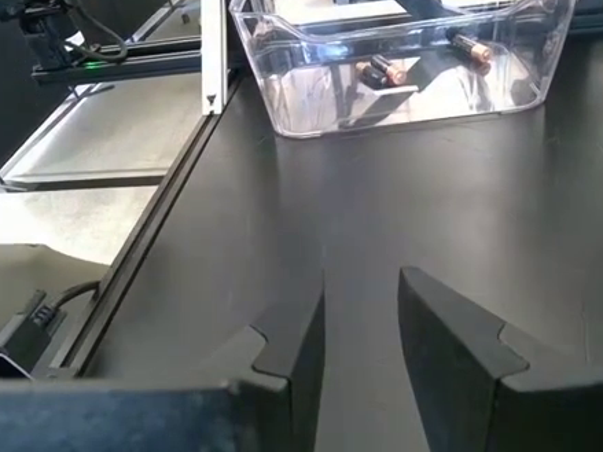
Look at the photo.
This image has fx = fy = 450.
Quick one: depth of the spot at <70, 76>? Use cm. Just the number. 56.2
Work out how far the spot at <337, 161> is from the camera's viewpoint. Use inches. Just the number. 13.6
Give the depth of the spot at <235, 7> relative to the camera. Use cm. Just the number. 33.5
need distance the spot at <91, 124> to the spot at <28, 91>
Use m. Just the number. 0.359
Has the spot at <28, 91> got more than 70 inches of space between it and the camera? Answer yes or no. yes
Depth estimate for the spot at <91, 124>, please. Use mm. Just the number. 2408
